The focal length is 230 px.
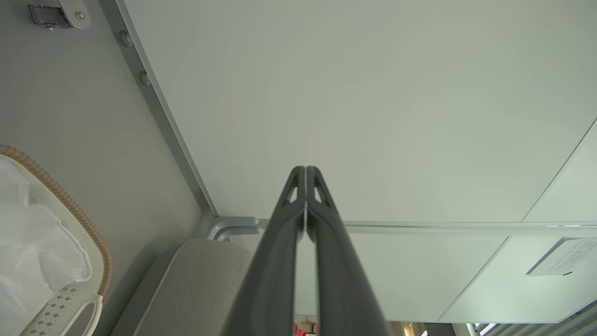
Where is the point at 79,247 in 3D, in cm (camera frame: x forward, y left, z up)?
(34.6, 35.4, -14.0)

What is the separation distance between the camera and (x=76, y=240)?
34.0cm

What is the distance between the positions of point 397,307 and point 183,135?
51.52 inches

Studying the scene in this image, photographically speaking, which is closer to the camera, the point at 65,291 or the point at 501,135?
the point at 65,291

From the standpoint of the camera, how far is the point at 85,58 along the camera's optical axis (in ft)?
1.514

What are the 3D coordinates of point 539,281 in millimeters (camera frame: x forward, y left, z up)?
(917, -1042, -526)

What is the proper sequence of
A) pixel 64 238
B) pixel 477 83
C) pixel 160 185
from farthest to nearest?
1. pixel 160 185
2. pixel 477 83
3. pixel 64 238

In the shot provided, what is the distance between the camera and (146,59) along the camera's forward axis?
0.540 m

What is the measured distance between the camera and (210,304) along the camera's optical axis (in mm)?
506

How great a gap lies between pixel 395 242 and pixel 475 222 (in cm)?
27.5

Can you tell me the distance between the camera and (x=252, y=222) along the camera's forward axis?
2.908 feet

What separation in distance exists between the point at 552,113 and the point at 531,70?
0.452ft

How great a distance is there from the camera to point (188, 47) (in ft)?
1.697

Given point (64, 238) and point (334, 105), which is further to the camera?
point (334, 105)

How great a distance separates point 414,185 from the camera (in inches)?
27.37

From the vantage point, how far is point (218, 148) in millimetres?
685

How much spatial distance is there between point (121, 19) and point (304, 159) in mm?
596

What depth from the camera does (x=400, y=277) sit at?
3.257 feet

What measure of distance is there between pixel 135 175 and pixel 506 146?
3.233ft

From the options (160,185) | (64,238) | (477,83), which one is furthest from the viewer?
(160,185)

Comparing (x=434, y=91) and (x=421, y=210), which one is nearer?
(x=434, y=91)

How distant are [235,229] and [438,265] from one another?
0.839 meters

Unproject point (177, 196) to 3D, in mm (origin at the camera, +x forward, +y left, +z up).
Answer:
(769, 414, -122)
